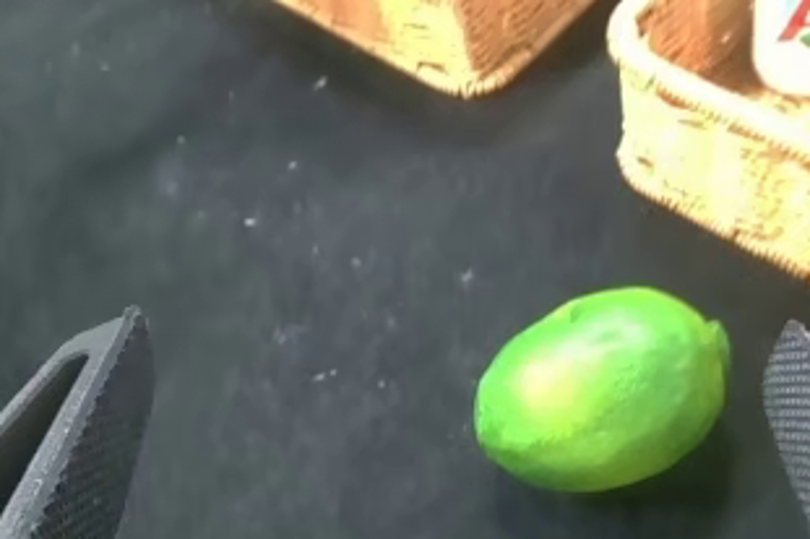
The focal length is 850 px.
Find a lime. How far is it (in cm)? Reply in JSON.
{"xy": [602, 389], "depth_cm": 25.6}
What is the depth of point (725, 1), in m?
0.342
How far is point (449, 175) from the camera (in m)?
0.390
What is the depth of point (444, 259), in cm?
36.8
